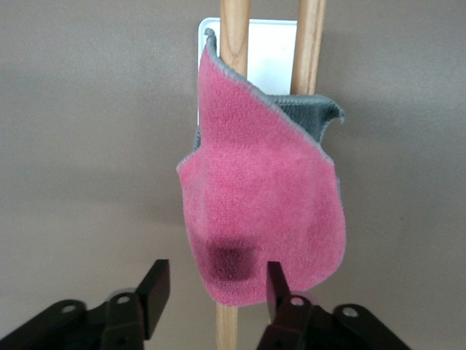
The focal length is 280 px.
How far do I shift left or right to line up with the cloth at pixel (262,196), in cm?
2.6cm right.

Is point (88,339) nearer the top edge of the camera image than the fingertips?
No.

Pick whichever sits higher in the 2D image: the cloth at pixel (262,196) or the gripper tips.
The cloth at pixel (262,196).

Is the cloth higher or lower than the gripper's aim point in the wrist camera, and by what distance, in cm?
5.2cm up.

